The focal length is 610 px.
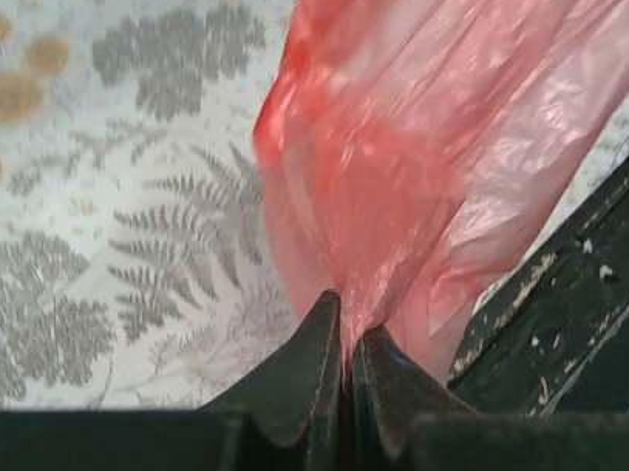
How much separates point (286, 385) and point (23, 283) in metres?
0.366

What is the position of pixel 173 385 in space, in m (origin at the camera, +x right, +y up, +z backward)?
(-0.092, -0.099, -0.407)

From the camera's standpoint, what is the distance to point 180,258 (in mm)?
427

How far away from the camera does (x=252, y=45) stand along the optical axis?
18.74 inches

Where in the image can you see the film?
(458, 121)

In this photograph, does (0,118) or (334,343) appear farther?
(0,118)

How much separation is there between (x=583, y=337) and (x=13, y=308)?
1.368ft

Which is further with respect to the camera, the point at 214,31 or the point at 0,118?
the point at 214,31

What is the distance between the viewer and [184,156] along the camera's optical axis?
44.5 cm

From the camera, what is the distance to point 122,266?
1.373ft

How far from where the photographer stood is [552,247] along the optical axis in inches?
19.28

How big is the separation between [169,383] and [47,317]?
8.9cm

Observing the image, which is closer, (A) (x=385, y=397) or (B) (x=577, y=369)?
(A) (x=385, y=397)

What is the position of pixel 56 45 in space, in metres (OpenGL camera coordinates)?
(-0.185, 0.137, -0.446)

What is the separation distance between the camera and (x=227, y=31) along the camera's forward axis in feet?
1.556

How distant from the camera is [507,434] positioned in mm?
32

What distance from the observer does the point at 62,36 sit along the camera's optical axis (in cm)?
44.9

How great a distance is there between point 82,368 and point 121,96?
7.57 inches
